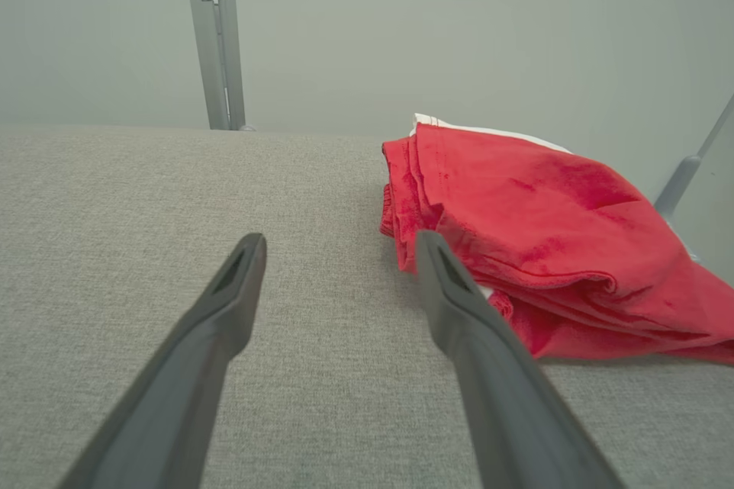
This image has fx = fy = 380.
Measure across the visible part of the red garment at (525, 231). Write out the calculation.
Real span: about 23.5 cm
Opposite edges: (389, 142), (723, 361)
Apparent span = sqrt((723 - 389)^2 + (361 - 142)^2) = 399 px
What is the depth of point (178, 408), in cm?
6.1
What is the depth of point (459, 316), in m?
0.079
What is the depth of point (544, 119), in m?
0.718
